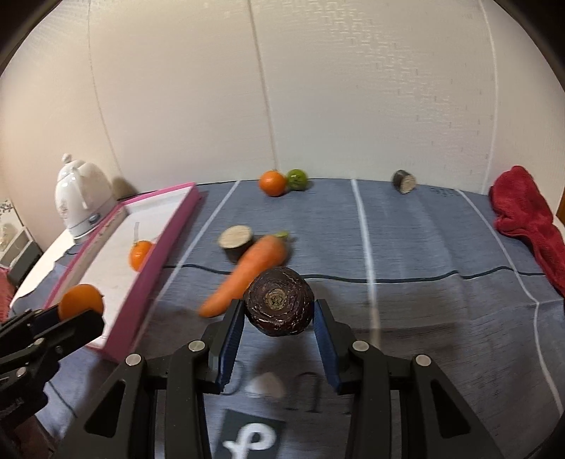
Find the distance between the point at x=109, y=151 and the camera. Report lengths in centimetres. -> That's 36.7 cm.
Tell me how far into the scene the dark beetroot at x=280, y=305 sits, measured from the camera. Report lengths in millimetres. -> Depth: 113 mm.
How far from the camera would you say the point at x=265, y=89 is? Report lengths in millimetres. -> I'd estimate 260 mm.
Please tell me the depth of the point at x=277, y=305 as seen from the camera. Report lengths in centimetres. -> Roughly 11.4 cm.
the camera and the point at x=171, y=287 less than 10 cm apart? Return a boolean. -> false
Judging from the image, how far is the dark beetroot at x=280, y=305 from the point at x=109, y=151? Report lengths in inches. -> About 21.6 in apart.
